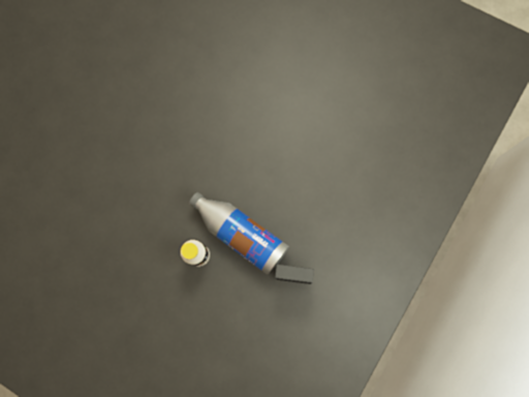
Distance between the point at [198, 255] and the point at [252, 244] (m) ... 0.101 meters
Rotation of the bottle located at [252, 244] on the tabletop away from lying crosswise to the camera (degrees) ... 36 degrees
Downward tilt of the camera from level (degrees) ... 78 degrees
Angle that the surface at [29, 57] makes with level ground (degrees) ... 0 degrees
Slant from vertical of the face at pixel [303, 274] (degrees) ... 90 degrees
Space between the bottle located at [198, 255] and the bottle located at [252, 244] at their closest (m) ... 0.028 meters
